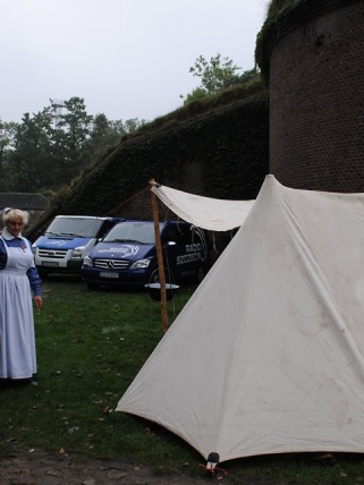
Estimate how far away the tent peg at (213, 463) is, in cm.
377.7
